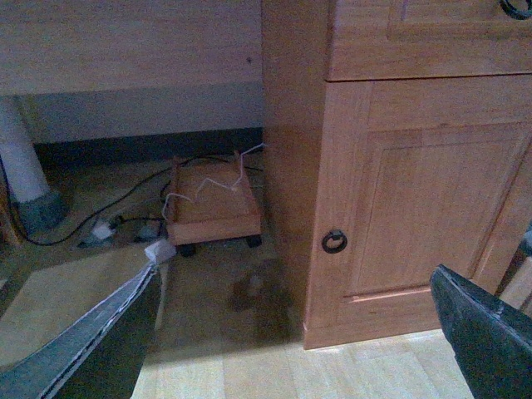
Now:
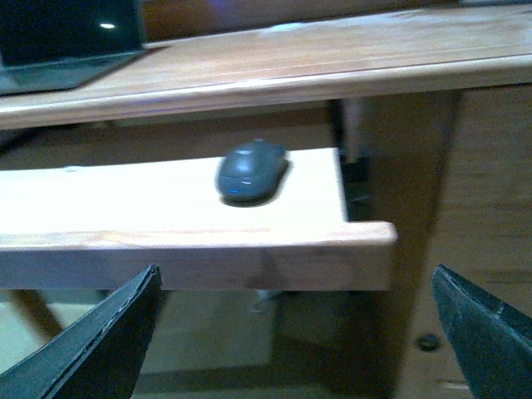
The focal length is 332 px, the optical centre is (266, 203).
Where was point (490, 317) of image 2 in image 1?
on the gripper
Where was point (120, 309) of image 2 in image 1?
on the gripper
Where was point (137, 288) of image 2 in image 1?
on the gripper
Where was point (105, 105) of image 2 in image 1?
out of view
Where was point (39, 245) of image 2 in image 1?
out of view
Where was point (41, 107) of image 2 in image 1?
out of view
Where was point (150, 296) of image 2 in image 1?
on the gripper
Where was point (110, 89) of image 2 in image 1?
out of view
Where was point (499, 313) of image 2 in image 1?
on the gripper
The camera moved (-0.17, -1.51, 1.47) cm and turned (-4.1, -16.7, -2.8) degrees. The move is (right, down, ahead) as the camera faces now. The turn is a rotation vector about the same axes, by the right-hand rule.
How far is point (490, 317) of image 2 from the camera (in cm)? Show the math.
Match in image 1: it moves with the camera, so can't triangulate
Depth: about 7.7 cm
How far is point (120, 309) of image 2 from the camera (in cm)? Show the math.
Match in image 1: it moves with the camera, so can't triangulate
Depth: about 7.7 cm
